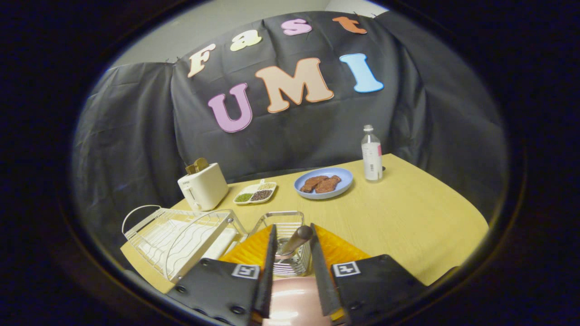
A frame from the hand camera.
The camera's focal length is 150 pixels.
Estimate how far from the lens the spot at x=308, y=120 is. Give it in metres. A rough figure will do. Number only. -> 0.72
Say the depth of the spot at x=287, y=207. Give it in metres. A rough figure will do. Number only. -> 0.43
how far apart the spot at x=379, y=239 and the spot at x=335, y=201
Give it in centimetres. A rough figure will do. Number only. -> 19
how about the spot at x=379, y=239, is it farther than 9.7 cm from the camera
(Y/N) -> Y
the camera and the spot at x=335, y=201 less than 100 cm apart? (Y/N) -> Y
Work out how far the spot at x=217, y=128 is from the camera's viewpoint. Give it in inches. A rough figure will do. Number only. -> 32
